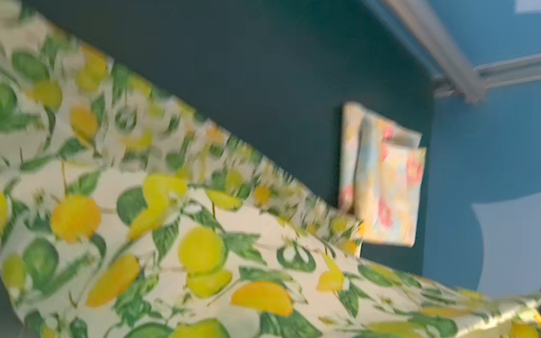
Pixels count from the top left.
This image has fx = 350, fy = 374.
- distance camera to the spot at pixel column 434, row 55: 24.1 inches
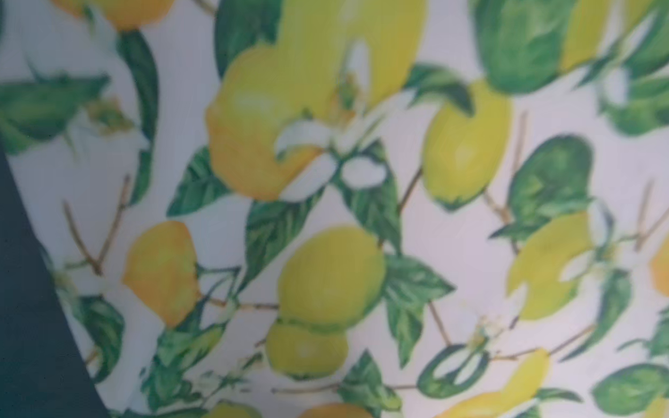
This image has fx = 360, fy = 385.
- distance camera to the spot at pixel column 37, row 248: 2.7 inches
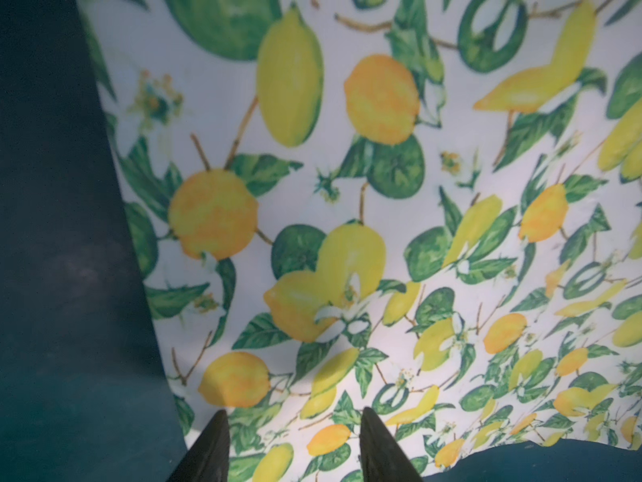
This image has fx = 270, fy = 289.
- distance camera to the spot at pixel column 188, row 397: 3.6 inches
